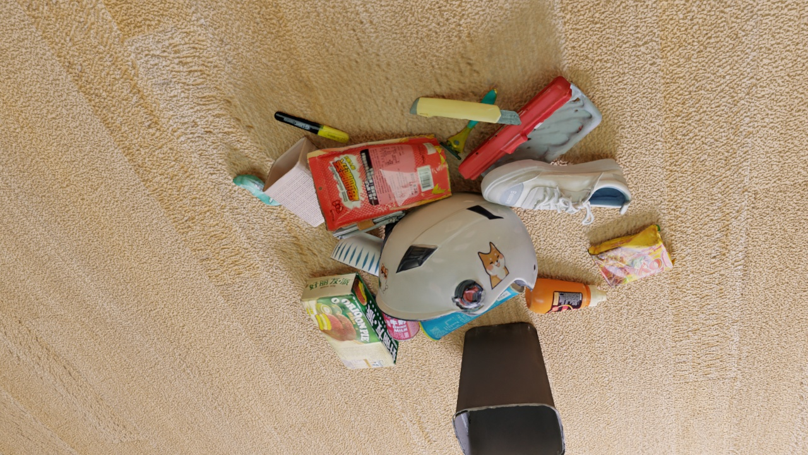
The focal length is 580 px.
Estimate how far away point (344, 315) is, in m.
1.135
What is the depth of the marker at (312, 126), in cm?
93.0
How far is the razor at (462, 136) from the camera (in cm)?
89.2
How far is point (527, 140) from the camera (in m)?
0.818
